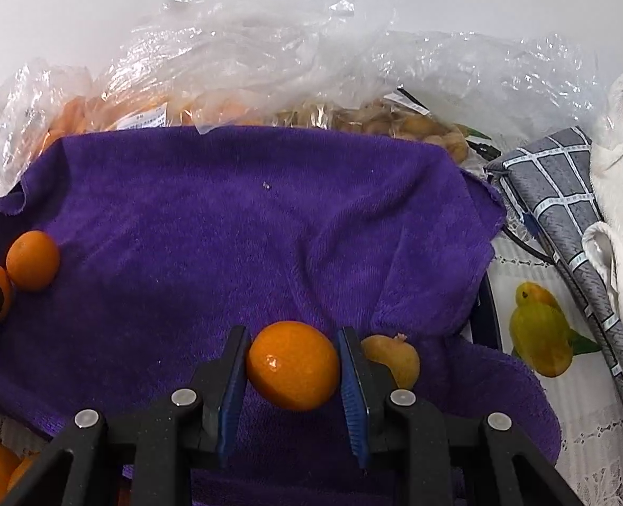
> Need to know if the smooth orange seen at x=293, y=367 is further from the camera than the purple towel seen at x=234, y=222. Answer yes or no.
no
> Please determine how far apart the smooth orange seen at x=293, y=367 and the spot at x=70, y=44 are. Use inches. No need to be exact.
Around 17 in.
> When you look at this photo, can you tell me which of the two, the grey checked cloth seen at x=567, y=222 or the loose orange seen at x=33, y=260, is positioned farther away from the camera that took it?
the grey checked cloth
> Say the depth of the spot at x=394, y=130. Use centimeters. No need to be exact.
The spot at x=394, y=130 sits about 23 cm away.
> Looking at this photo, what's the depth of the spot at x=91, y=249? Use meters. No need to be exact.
I'd say 0.18 m.
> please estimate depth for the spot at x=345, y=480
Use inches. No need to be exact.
Close to 4 in.
